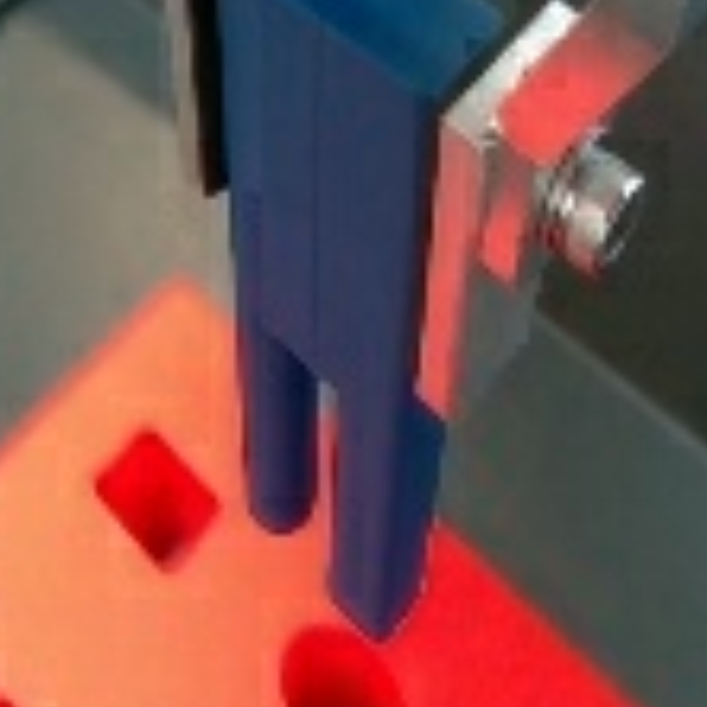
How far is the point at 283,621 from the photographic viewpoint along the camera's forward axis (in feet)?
0.88

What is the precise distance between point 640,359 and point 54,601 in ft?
0.68

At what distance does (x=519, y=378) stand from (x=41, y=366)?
182 millimetres

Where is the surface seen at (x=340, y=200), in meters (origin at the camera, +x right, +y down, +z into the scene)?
(-0.002, -0.015, 0.133)

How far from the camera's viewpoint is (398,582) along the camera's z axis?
180 millimetres

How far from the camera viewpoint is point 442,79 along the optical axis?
0.373ft

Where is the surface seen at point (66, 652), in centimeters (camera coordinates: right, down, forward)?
(-7.9, 6.2, 26.5)

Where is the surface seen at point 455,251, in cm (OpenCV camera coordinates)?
(1.2, -0.9, 12.2)

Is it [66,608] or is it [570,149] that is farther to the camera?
[66,608]

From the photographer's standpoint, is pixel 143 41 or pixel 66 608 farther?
pixel 143 41

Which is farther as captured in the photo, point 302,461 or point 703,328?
point 703,328

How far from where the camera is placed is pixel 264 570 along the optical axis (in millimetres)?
276

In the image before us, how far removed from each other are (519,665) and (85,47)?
0.32 meters

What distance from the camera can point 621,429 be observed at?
35.6 cm

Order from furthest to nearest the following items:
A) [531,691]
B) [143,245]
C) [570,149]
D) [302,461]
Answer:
[143,245] > [531,691] > [302,461] > [570,149]

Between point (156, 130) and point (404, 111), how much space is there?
345 mm

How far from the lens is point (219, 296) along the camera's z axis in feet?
1.29

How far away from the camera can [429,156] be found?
0.12 m

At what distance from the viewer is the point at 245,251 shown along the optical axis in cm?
15.7

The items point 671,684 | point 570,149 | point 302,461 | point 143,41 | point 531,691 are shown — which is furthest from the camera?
point 143,41

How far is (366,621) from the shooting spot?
7.29 inches

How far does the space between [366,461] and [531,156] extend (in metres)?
0.06

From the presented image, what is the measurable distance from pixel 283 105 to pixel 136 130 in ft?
1.07
